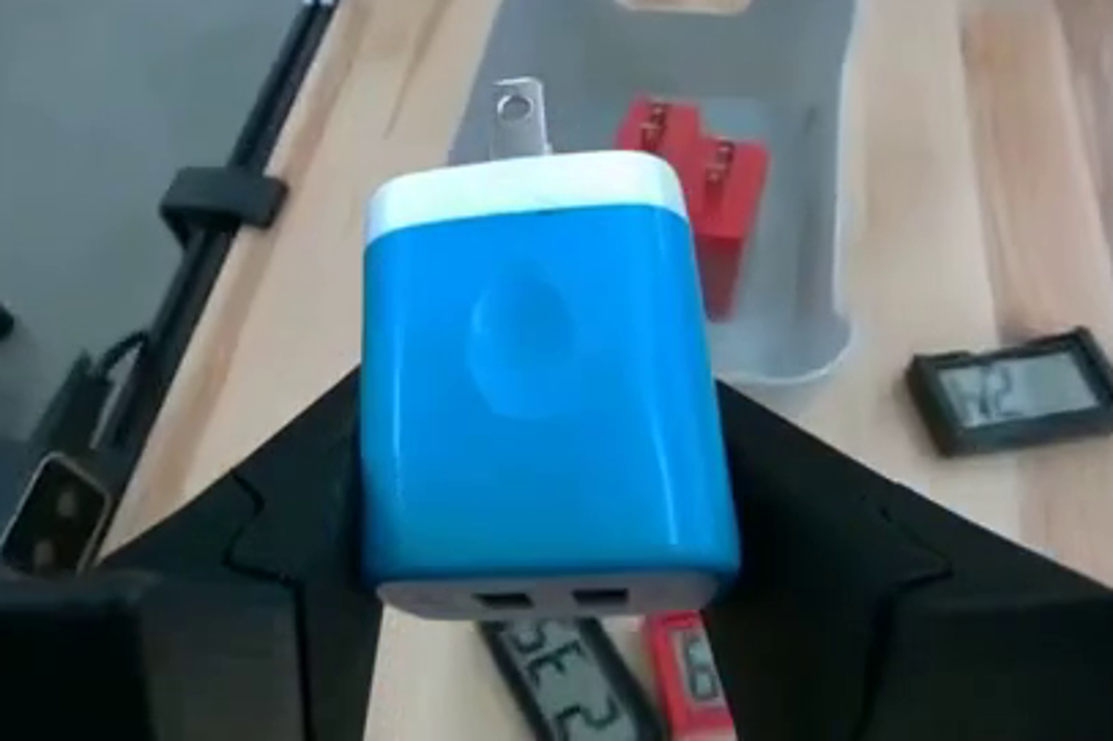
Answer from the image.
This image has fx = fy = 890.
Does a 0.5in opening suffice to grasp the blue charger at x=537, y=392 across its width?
no
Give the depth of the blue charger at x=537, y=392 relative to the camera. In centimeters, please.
7.8cm
